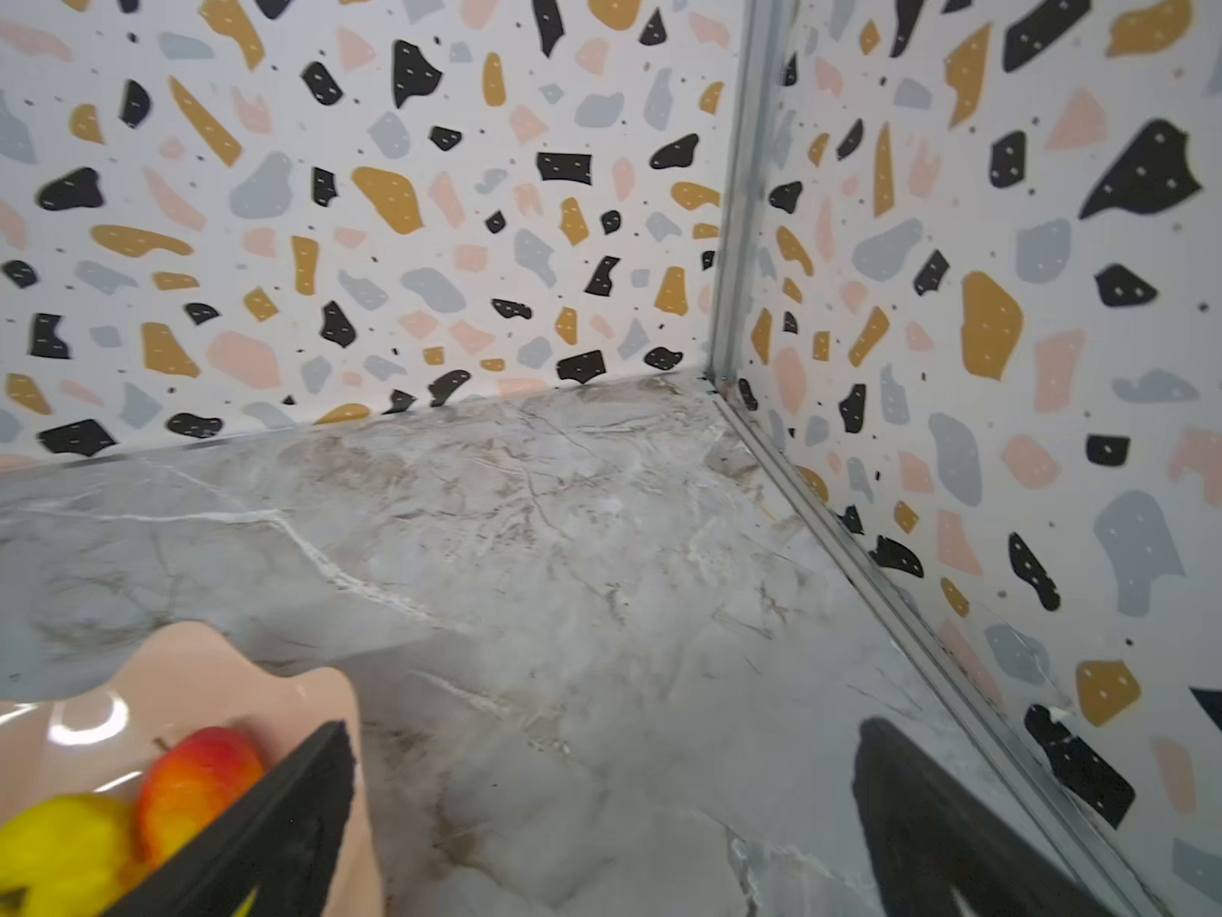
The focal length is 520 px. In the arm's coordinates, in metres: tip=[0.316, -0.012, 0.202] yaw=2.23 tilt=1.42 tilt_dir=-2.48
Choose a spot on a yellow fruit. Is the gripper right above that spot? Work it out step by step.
Yellow fruit: pixel (42, 849)
Where the gripper would land: below the image
Gap right in the image ≈ -0.205 m
Gap up in the image ≈ 0.029 m
Image right, in the arm's axes = (cos(yaw), sin(yaw)) = (cos(2.23), sin(2.23)) = (-0.612, 0.790)
Image up, in the arm's axes = (-sin(yaw), cos(yaw)) = (-0.790, -0.612)
Move = gap right × image right + gap up × image up = -0.205 × (-0.612, 0.790) + 0.029 × (-0.790, -0.612) = (0.103, -0.180) m
Target = tip + move = (0.316, -0.012) + (0.103, -0.180) = (0.419, -0.192) m
Distance to move = √(0.103² + (-0.180)²) = 0.207 m
Lined up (within 0.02 m)? 0.207 ≥ 0.02, so no
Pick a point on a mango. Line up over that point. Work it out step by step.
Mango: pixel (195, 773)
Where the gripper would land: below the image
Gap right in the image ≈ -0.169 m
Gap up in the image ≈ 0.055 m
Image right, in the arm's axes = (cos(yaw), sin(yaw)) = (cos(2.23), sin(2.23)) = (-0.612, 0.790)
Image up, in the arm's axes = (-sin(yaw), cos(yaw)) = (-0.790, -0.612)
Move = gap right × image right + gap up × image up = -0.169 × (-0.612, 0.790) + 0.055 × (-0.790, -0.612) = (0.060, -0.167) m
Target = tip + move = (0.316, -0.012) + (0.060, -0.167) = (0.376, -0.179) m
Distance to move = √(0.060² + (-0.167)²) = 0.177 m
Lined up already (within 0.02 m)? 0.177 ≥ 0.02, so no
